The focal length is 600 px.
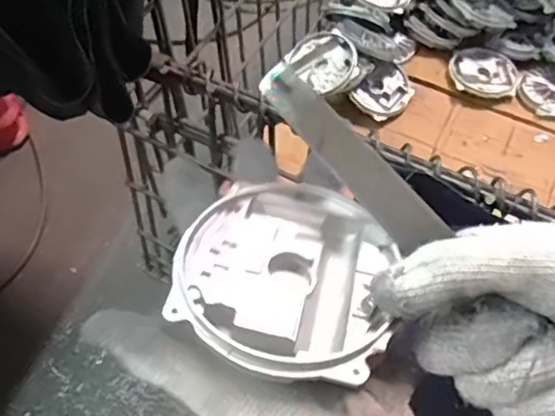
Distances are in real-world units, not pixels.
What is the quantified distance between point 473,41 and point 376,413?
0.871 m

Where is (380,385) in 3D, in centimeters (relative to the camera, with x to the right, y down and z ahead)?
(4.9, 8.5, 28.5)

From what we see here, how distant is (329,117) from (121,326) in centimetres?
14.0

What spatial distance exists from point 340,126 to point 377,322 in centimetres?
9.6

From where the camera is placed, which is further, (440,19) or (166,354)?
(440,19)

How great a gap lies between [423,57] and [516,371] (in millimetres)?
828

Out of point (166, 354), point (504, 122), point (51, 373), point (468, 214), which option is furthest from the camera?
point (504, 122)

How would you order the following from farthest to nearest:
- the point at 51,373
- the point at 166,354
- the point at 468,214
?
the point at 51,373 → the point at 468,214 → the point at 166,354

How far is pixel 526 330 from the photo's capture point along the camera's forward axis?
0.269 meters

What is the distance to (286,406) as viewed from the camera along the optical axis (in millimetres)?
260

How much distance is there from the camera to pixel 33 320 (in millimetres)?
895

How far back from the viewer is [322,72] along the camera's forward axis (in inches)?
36.49

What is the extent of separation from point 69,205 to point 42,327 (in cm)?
19.5

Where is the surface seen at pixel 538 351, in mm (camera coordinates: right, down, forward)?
(116, 64, 267)

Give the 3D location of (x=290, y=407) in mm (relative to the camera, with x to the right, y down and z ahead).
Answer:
(6, 87, 260)

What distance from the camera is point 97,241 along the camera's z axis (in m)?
0.968

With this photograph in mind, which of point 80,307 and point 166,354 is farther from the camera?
point 80,307

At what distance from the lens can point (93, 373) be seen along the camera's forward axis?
0.870 m

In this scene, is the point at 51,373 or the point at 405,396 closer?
the point at 405,396

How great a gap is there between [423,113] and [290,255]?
28.56 inches

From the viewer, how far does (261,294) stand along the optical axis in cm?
27.7

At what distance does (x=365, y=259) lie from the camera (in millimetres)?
304

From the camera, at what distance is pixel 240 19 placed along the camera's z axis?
800 mm
